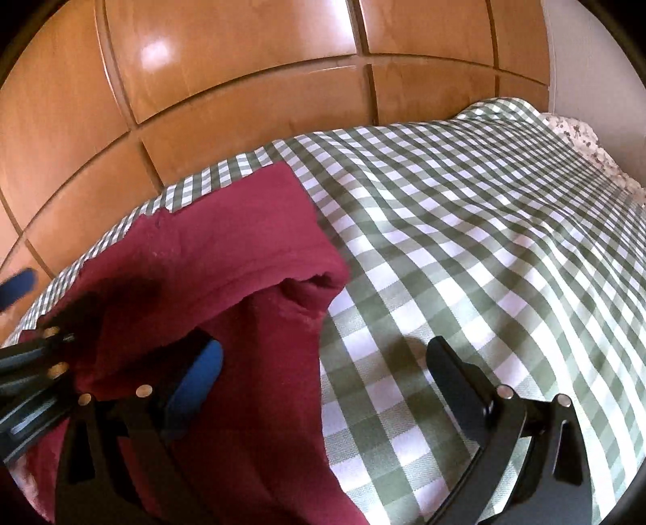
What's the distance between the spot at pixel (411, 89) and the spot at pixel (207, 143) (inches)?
The Euclidean distance from the spot at pixel (411, 89) to the spot at pixel (207, 143) measures 15.2 inches.

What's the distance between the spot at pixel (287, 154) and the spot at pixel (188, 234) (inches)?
The Euclidean distance from the spot at pixel (287, 154) to the spot at pixel (188, 234) measures 7.7 inches.

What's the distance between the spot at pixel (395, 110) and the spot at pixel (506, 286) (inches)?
The Euclidean distance from the spot at pixel (395, 110) to the spot at pixel (506, 286) measures 16.3 inches.

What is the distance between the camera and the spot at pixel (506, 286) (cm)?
The depth of the spot at pixel (506, 286) is 12.3 centimetres.

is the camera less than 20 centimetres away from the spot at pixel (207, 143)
No.

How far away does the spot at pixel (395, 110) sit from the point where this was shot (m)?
From the viewpoint of this photo, the spot at pixel (395, 110) is 0.387 metres away.

